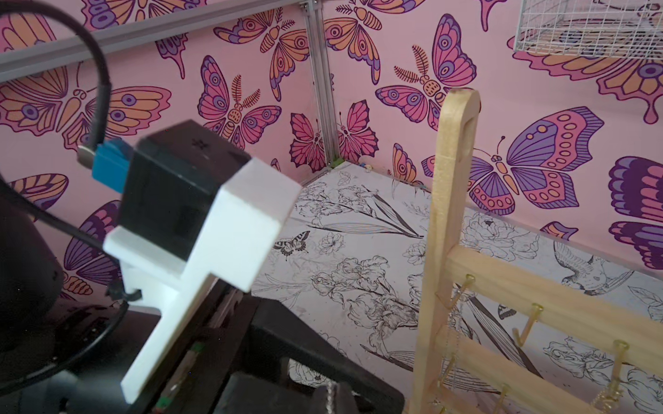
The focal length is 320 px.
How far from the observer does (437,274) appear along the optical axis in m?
0.222

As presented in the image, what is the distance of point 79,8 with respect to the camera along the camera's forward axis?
1.641ft

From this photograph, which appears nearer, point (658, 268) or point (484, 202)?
point (658, 268)

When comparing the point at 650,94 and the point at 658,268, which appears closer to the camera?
the point at 650,94

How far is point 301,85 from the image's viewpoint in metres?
0.833

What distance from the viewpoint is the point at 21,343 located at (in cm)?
12.4

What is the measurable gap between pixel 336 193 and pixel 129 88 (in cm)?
46.1

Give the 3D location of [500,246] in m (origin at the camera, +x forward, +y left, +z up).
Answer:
(0.580, -0.309, -0.069)

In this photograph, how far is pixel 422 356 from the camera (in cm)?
27.1

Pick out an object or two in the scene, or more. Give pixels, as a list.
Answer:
- silver necklace (329, 410)

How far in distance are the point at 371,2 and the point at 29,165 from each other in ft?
2.210

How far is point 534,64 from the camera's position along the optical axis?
1.692ft

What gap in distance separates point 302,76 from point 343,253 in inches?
17.91

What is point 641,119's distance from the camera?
0.451 meters

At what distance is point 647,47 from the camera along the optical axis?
16.09 inches

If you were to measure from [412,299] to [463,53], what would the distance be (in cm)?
41.7

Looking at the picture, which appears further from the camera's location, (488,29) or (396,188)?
(396,188)

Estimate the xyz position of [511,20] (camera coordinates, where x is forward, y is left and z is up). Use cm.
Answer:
(51.2, -28.3, 27.1)
